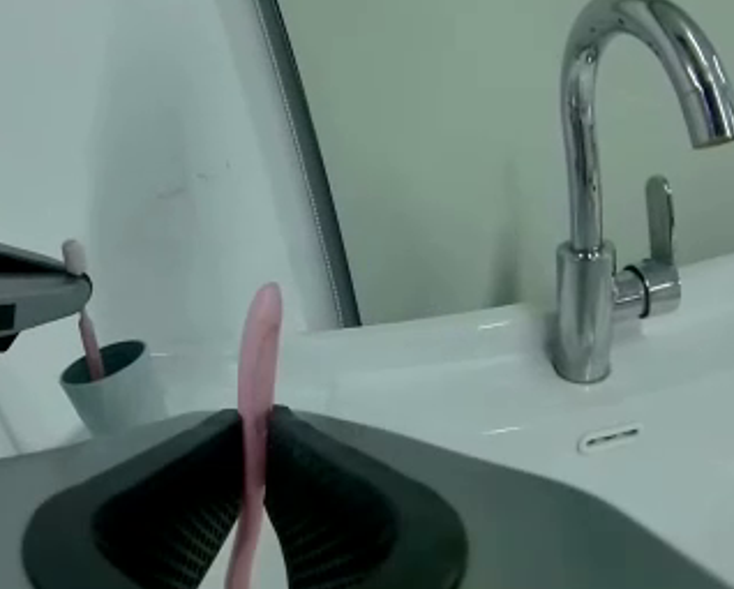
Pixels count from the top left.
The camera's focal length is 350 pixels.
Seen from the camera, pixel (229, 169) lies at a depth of 31.8 cm.
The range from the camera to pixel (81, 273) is 18.6 cm.
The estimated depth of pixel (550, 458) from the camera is 25.2 cm.
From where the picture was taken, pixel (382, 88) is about 36.8 cm away.
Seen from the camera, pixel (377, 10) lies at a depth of 33.2 cm.
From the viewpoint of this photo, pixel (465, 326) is 34.1 cm away.
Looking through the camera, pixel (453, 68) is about 35.1 cm away.
